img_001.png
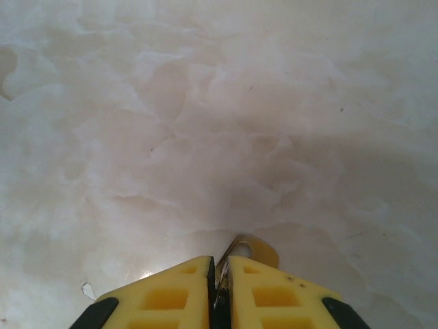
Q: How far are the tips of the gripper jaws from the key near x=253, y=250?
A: Close to 18 mm.
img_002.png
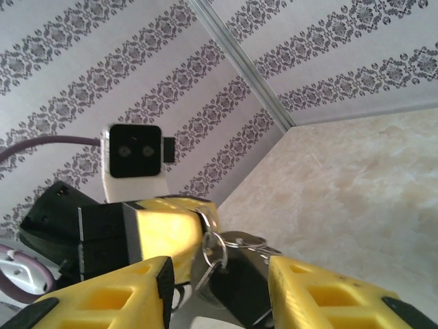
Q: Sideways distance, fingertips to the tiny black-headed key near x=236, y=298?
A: Estimate: 7 mm to the right.
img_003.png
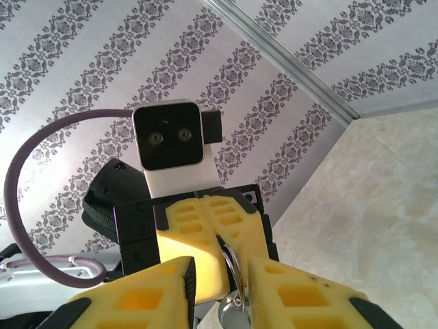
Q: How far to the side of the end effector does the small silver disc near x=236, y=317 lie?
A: About 6 mm to the right, I think.
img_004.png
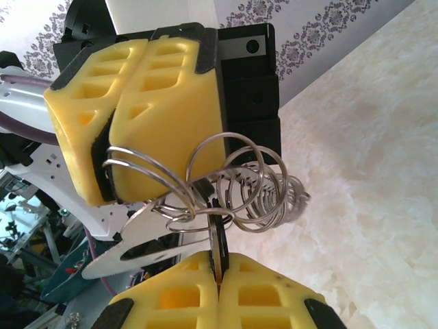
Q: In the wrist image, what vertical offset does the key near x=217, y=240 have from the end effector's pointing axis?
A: 17 mm up in the wrist view.
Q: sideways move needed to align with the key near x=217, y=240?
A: 1 mm to the left, approximately.
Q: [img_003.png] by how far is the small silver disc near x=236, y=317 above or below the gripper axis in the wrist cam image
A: Around 23 mm down, I think.
